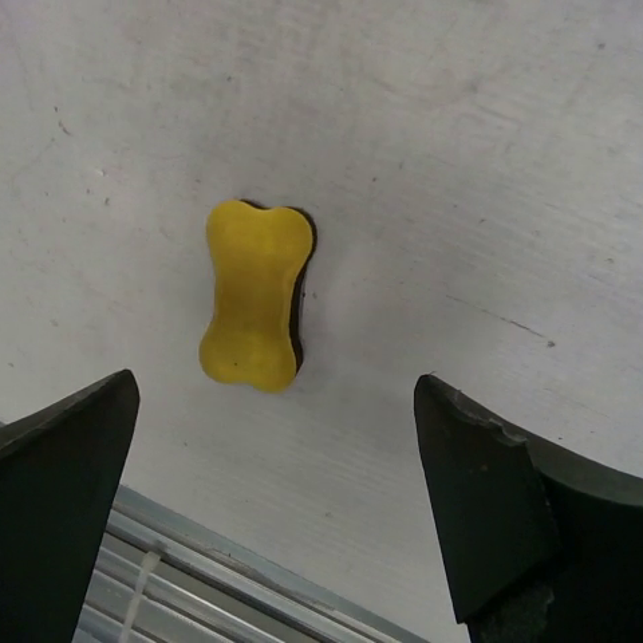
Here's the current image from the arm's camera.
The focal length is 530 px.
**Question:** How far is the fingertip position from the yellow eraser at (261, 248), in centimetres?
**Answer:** 6.1 cm

